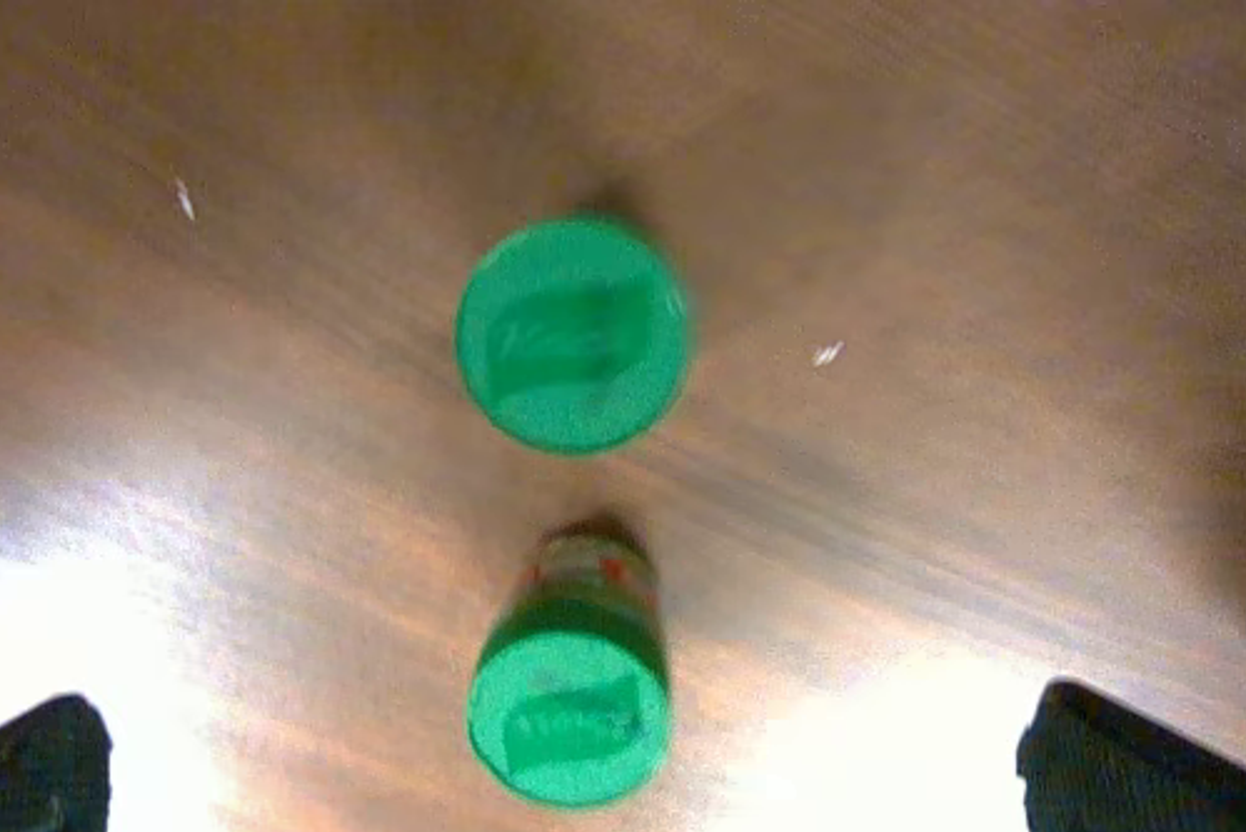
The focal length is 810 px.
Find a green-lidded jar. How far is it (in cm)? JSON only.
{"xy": [570, 715], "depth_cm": 25.4}
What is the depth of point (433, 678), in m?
0.349
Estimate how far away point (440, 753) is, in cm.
36.0
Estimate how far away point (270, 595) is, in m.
0.342
